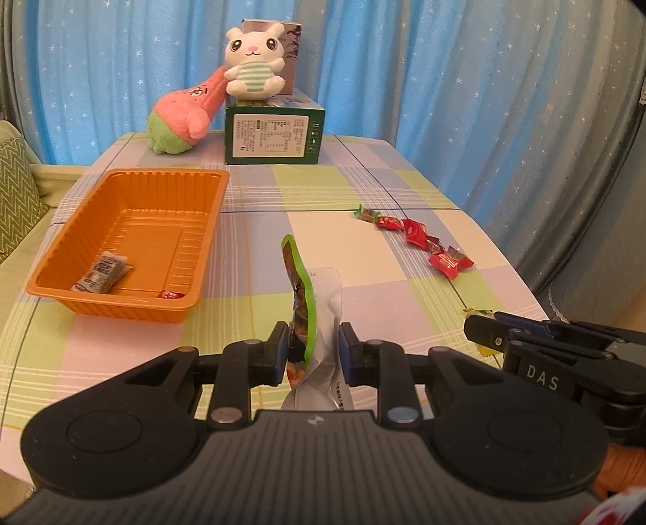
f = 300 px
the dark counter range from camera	Can't see any dark counter.
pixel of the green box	(274, 135)
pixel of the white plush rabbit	(252, 65)
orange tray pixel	(60, 258)
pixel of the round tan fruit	Not in view.
